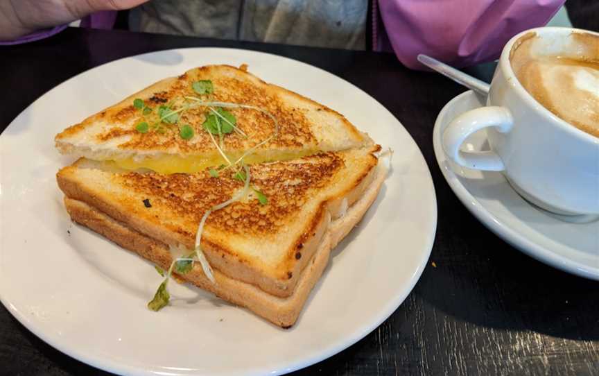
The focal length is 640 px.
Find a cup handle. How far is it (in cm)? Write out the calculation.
Position in the image: (472, 127)
Edge pixels: (455, 162), (502, 107)
Span in pixels = √((502 − 455)² + (162 − 107)²) = 72 px
Actual span ≈ 3.8 cm
Depth = focal length × actual span ÷ span in pixels = 640 × 3.8 ÷ 72 = 33.8 cm
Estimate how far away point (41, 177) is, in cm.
35.3
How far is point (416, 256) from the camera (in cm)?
32.4
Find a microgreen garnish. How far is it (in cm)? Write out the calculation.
Position in the image: (213, 127)
Edge pixels: (166, 304), (211, 84)
Span in pixels = √((211 − 166)² + (304 − 84)²) = 225 px
Actual span ≈ 13.0 cm
Depth = focal length × actual span ÷ span in pixels = 640 × 13.0 ÷ 225 = 37.0 cm
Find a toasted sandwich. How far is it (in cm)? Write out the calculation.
Position in the image: (224, 185)
Edge pixels: (58, 146), (363, 210)
Span in pixels = √((363 − 58)² + (210 − 146)²) = 312 px
Actual span ≈ 17.0 cm
Depth = focal length × actual span ÷ span in pixels = 640 × 17.0 ÷ 312 = 34.9 cm
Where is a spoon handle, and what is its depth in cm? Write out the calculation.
Position in the image: (455, 74)
Edge pixels: (417, 56), (488, 91)
Span in pixels = √((488 − 417)² + (91 − 56)²) = 79 px
Actual span ≈ 5.3 cm
Depth = focal length × actual span ÷ span in pixels = 640 × 5.3 ÷ 79 = 42.9 cm
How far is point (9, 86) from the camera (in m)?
0.424
